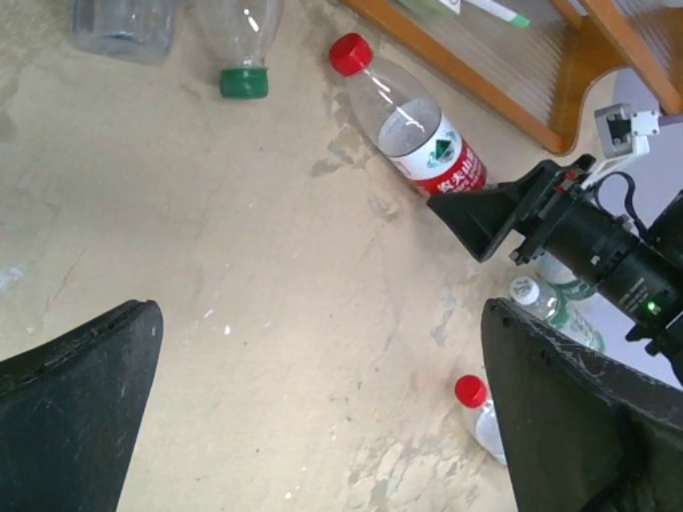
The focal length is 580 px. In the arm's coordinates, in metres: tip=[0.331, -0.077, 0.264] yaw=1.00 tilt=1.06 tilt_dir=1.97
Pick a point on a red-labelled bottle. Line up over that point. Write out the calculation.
Red-labelled bottle: at (404, 123)
Spot straight below the gripper: (20, 245)
Gap right in the image ≈ 0.287 m
Gap up in the image ≈ 0.090 m
Image right, in the arm's axes = (cos(yaw), sin(yaw)) = (cos(1.00), sin(1.00)) = (0.540, 0.841)
Image up, in the arm's axes = (-sin(yaw), cos(yaw)) = (-0.841, 0.540)
Move = gap right × image right + gap up × image up = 0.287 × (0.540, 0.841) + 0.090 × (-0.841, 0.540) = (0.079, 0.290) m
New position = tip + move = (0.331, -0.077) + (0.079, 0.290) = (0.410, 0.213) m
Length of the move = √(0.079² + 0.290²) = 0.301 m
Lined up before moving (within 0.02 m)? 0.301 ≥ 0.02, so no
